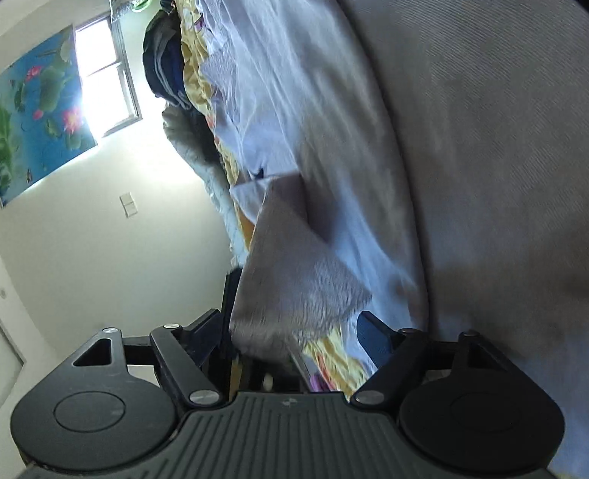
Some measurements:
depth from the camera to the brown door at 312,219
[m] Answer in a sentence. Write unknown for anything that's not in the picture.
unknown

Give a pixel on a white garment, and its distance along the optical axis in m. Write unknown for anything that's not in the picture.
292,268, 0.14m

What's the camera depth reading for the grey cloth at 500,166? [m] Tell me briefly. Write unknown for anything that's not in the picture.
About 0.06m from the camera.

